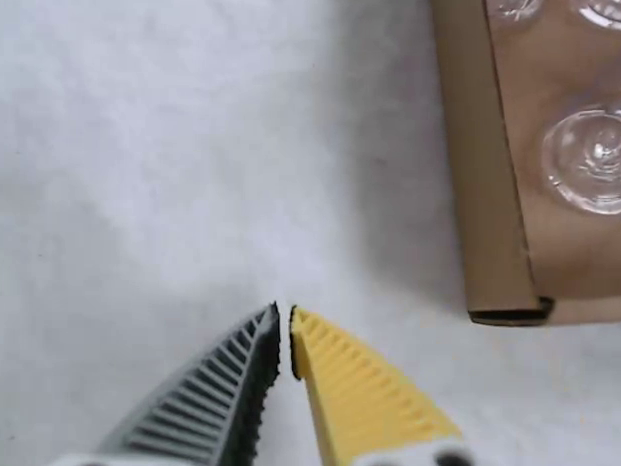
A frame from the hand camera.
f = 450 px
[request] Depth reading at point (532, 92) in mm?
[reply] 161 mm
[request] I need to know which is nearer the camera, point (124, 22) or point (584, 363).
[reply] point (584, 363)
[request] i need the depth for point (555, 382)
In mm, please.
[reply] 144 mm
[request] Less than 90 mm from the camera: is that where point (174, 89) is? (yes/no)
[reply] no
